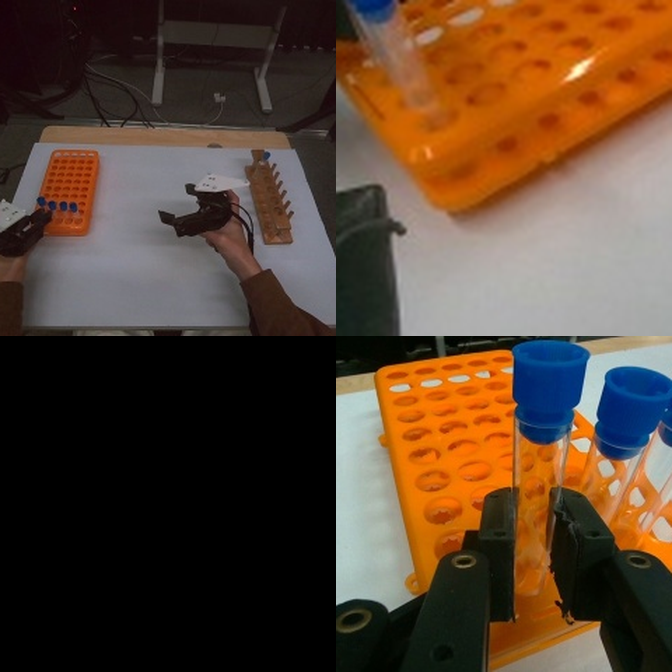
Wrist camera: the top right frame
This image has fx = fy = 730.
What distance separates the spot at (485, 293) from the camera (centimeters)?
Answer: 30 cm
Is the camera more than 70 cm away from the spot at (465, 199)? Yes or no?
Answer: No
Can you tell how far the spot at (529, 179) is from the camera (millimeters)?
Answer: 344 mm
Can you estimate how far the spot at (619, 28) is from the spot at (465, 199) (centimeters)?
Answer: 11 cm
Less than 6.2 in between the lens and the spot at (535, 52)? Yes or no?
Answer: No
